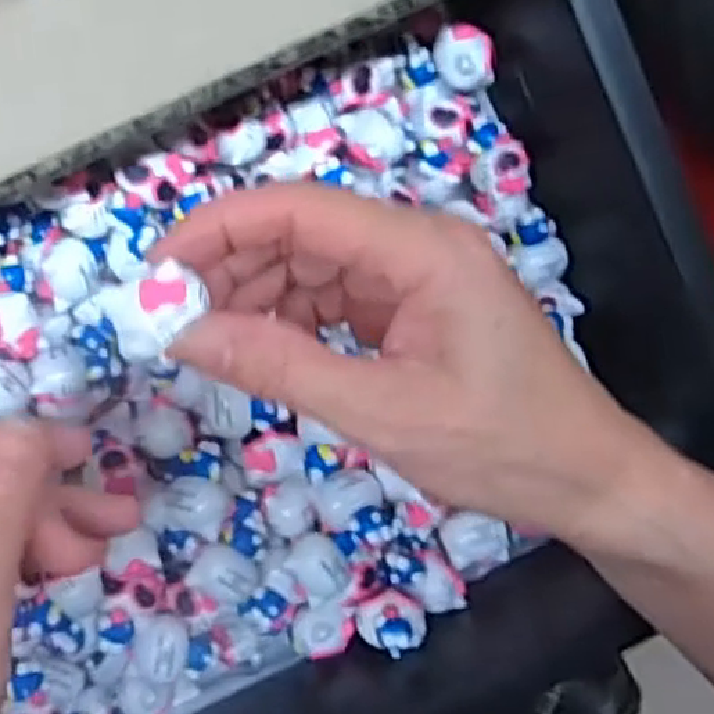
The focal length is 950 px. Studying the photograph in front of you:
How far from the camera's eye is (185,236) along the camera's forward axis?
24.3 centimetres

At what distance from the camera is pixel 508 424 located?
238 mm

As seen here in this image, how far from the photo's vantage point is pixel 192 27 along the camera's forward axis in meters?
0.295

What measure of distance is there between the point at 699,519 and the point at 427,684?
0.160 m

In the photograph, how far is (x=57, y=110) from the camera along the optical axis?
27.8cm

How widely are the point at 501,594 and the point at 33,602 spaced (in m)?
0.197

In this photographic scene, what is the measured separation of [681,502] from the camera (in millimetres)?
264

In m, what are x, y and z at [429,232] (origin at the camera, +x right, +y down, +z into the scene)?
(0.016, -0.030, 0.236)

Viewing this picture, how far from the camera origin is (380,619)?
0.383m

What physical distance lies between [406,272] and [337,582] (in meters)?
0.173

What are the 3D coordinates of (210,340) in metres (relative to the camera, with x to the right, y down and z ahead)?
(-0.037, -0.004, 0.236)

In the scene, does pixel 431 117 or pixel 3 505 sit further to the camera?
pixel 431 117

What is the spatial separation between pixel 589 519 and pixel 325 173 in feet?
0.583

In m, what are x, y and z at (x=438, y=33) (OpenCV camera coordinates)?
(0.032, -0.135, 0.406)

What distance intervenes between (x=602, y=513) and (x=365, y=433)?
6.3cm

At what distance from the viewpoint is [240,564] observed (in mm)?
366

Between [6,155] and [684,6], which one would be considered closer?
[6,155]

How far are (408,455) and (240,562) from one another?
0.149 m

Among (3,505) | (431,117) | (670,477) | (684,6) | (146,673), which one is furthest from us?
(684,6)

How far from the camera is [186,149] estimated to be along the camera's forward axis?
0.356 m

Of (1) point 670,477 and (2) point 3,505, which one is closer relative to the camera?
(2) point 3,505

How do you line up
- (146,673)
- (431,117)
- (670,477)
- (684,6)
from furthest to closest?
1. (684,6)
2. (431,117)
3. (146,673)
4. (670,477)

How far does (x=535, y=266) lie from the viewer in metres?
0.424
